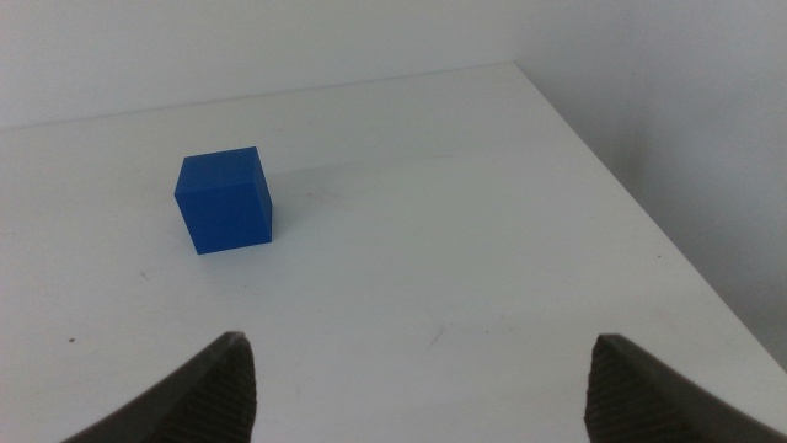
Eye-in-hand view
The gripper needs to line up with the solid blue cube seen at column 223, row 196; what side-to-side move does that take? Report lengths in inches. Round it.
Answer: 5 inches to the left
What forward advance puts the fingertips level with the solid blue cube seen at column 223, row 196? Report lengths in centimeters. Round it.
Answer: approx. 24 centimeters
